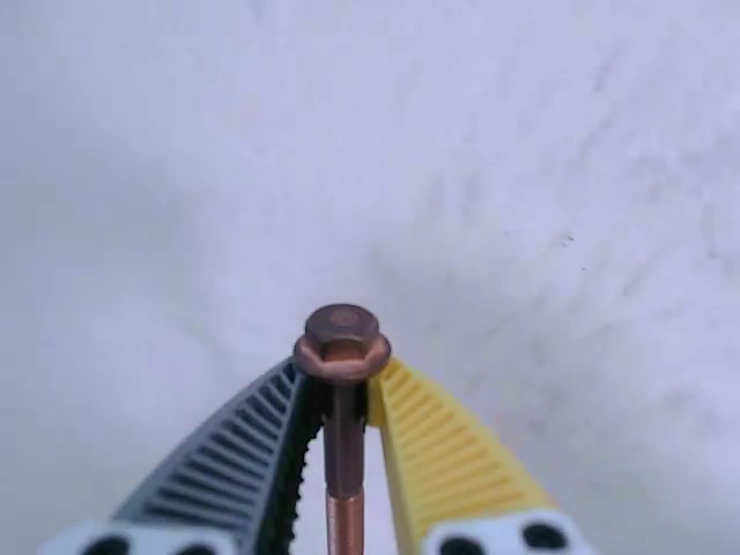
**Question:** Depth of the copper bolt at column 343, row 342 from the viewer, in millimeters?
**Answer:** about 114 mm

**Question:** What's the z-distance of pixel column 197, row 264 from the camera, in millimeters?
**Answer:** about 202 mm

**Question:** please estimate depth for pixel column 509, row 475
Answer in millimeters.
**Answer:** about 89 mm

**Question:** Could you estimate how far pixel column 132, row 86 is from the camera, in millimeters?
**Answer:** about 187 mm

